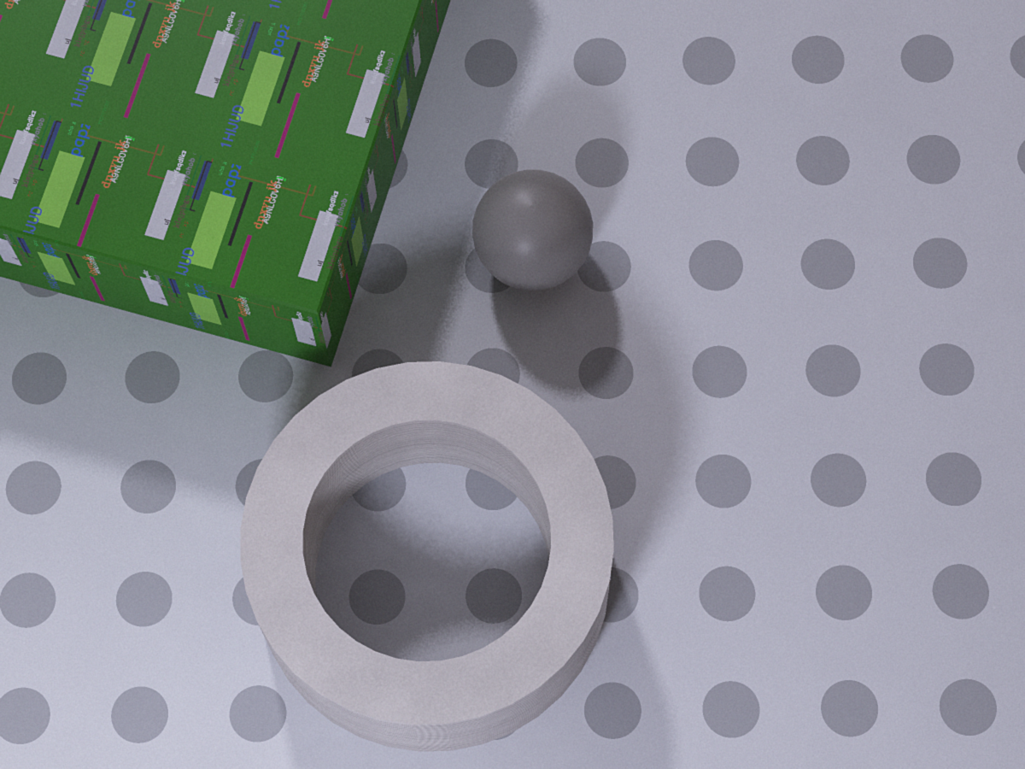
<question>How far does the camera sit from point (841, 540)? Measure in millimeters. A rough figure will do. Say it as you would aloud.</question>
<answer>Eight hundred twenty-three millimetres</answer>
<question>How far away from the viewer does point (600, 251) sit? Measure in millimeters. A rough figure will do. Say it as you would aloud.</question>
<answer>Eight hundred fifty-four millimetres</answer>
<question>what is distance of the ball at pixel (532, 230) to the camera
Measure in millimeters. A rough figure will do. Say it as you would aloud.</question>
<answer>Eight hundred fifteen millimetres</answer>
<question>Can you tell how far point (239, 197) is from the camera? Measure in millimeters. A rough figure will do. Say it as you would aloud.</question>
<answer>Eight hundred three millimetres</answer>
